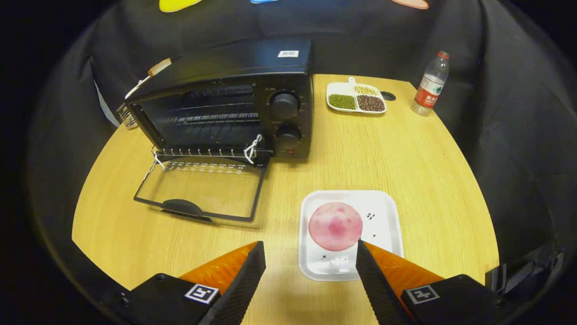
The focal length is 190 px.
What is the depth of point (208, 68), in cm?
22.8
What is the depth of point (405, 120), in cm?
47.0
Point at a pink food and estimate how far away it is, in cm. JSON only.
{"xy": [335, 226], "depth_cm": 27.9}
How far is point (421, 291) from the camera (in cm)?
5.8
